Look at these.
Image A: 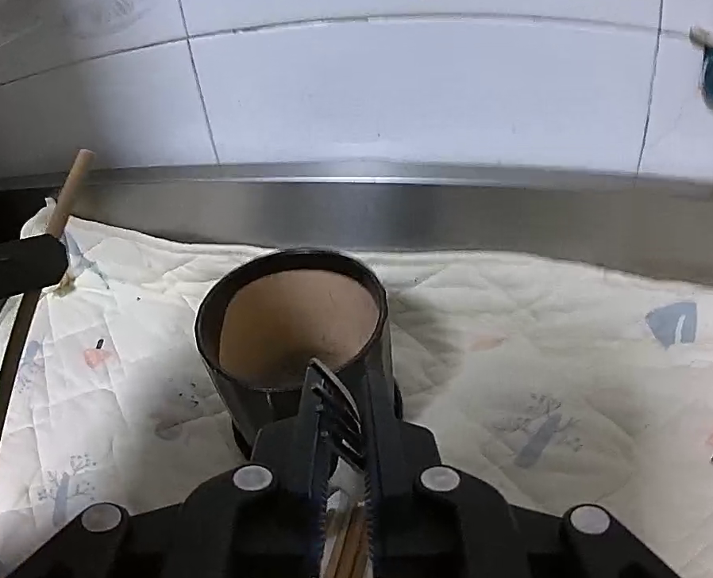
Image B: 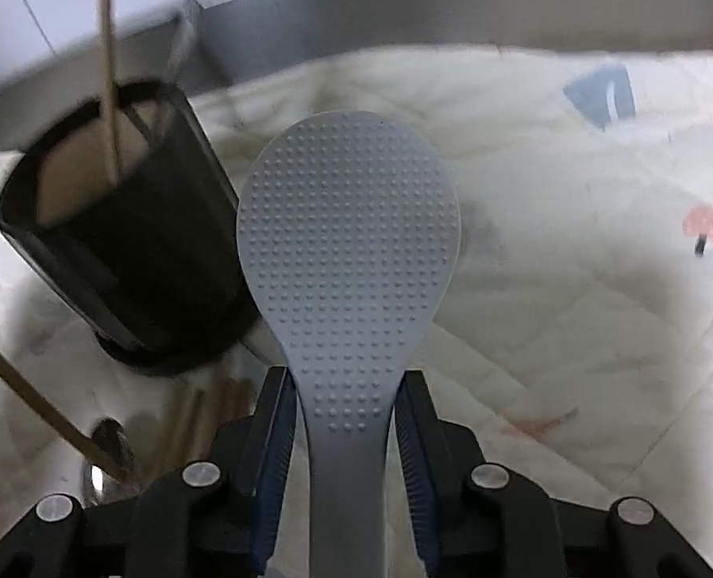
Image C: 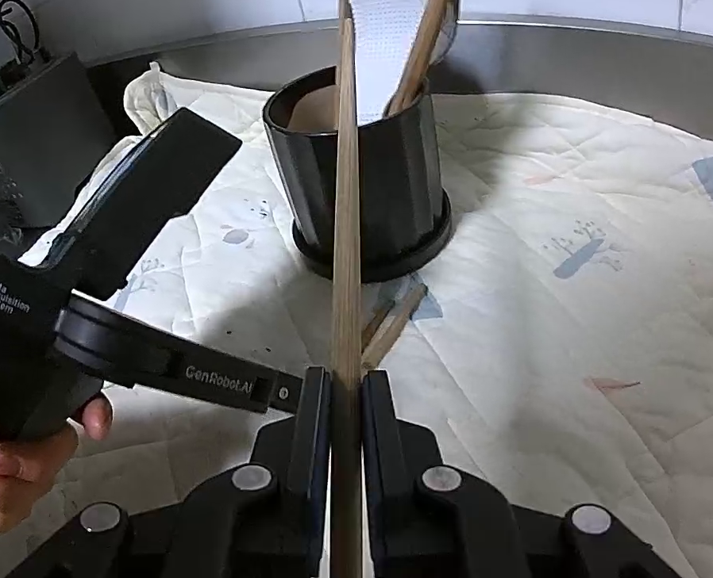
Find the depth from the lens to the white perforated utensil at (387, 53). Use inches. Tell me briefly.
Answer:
Approximately 11.0 inches.
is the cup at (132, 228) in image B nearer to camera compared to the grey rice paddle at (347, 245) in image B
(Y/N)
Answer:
N.
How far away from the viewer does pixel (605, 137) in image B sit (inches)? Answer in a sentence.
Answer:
The camera is 10.1 inches from pixel (605, 137) in image B.
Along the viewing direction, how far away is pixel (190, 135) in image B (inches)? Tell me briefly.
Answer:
7.2 inches or so.
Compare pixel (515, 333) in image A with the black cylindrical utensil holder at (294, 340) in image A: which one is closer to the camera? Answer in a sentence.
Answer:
I'd say the black cylindrical utensil holder at (294, 340) in image A.
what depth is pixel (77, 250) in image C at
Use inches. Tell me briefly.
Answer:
Somewhere near 5.5 inches.
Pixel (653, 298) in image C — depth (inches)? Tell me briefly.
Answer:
10.1 inches, roughly.
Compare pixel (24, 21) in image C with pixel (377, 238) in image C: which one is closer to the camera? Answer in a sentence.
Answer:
Pixel (377, 238) in image C is closest.
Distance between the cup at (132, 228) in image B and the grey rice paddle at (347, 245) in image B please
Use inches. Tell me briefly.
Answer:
Straight line: 3.6 inches.
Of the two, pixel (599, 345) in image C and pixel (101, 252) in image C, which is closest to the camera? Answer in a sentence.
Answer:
Pretty sure it's pixel (101, 252) in image C.
